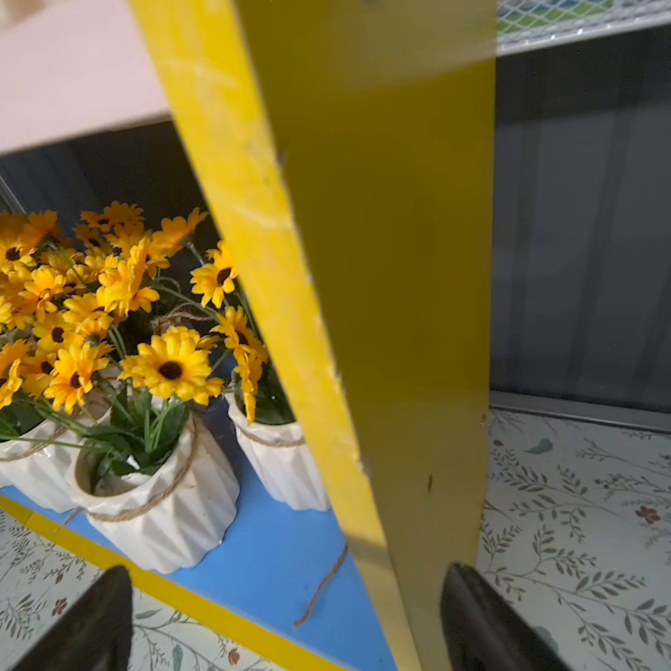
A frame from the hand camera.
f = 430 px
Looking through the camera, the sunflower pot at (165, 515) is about 24.6 centimeters away.
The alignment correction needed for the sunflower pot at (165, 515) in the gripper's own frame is 7.6 centimeters left and 10.2 centimeters down.
